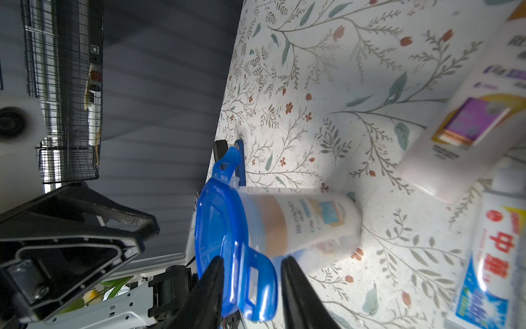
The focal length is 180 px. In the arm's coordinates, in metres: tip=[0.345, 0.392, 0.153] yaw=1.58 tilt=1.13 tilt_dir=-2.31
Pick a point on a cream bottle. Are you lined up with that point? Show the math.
Cream bottle: pixel (273, 222)
Going straight down, the gripper lands at: (255, 266)
Error right in the image ≈ -0.016 m, ignoring height (the point only appears right of the landing spot because of the viewpoint)
Error up in the image ≈ 0.017 m
Image right, in the arm's axes = (cos(yaw), sin(yaw)) = (cos(1.58), sin(1.58)) = (-0.009, 1.000)
Image up, in the arm's axes = (-sin(yaw), cos(yaw)) = (-1.000, -0.009)
Move = error right × image right + error up × image up = -0.016 × (-0.009, 1.000) + 0.017 × (-1.000, -0.009) = (-0.017, -0.016) m
Goal = tip + move = (0.345, 0.392) + (-0.017, -0.016) = (0.328, 0.376) m
Distance to move = √((-0.017)² + (-0.016)²) = 0.023 m
Lined up (within 0.02 m)? 0.023 ≥ 0.02, so no
